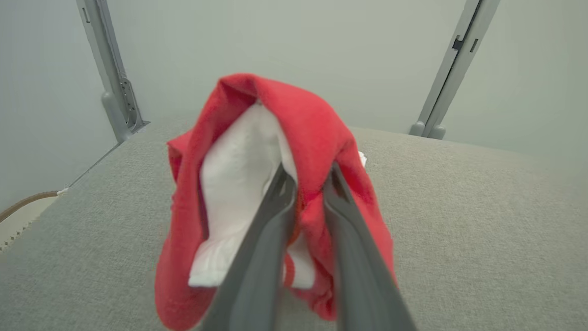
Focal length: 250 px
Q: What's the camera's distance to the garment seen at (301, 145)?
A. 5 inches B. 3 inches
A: B. 3 inches
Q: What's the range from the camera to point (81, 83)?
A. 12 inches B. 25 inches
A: B. 25 inches
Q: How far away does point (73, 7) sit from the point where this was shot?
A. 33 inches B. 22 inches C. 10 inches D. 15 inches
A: B. 22 inches
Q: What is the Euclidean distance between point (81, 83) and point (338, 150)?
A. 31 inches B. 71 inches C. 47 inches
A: A. 31 inches
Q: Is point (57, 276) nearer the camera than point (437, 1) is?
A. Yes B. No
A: A. Yes
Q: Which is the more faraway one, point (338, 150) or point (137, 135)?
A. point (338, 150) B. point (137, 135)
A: B. point (137, 135)
